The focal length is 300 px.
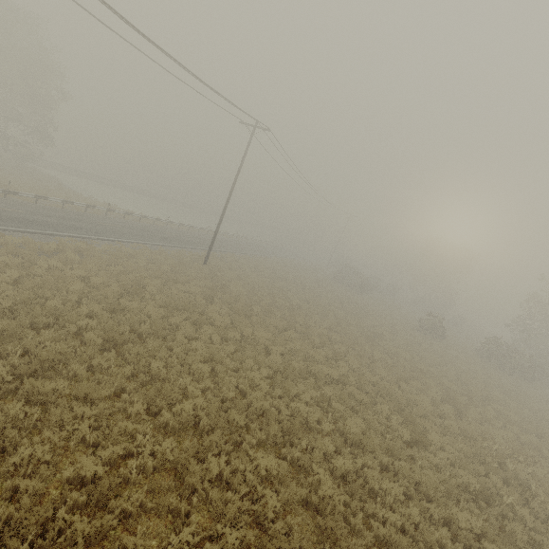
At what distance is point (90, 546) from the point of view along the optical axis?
522 cm

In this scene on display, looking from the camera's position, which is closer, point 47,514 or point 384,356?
point 47,514

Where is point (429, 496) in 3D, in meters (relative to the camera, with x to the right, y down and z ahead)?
(4.55, 6.50, 8.95)

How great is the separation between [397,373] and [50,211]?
26.7 meters

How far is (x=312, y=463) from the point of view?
335 inches

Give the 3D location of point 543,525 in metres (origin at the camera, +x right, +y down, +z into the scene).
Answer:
(8.27, 7.70, 9.31)

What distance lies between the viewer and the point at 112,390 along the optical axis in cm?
844

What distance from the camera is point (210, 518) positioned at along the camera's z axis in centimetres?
639

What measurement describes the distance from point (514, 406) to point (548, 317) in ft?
61.4

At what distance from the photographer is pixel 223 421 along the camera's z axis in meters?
8.47

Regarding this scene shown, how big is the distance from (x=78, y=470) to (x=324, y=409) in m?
8.06

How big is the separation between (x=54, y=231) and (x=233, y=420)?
17326mm

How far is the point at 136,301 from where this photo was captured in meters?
13.6

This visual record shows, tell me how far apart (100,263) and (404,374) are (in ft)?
60.5

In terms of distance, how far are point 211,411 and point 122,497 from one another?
314 cm

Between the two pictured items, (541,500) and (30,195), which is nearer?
(541,500)

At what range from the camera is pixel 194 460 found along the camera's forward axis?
7.15 m

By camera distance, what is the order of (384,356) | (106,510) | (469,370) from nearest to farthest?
(106,510) < (384,356) < (469,370)

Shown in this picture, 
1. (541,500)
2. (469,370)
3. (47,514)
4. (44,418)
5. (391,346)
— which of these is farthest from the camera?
(469,370)

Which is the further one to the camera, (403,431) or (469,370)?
(469,370)
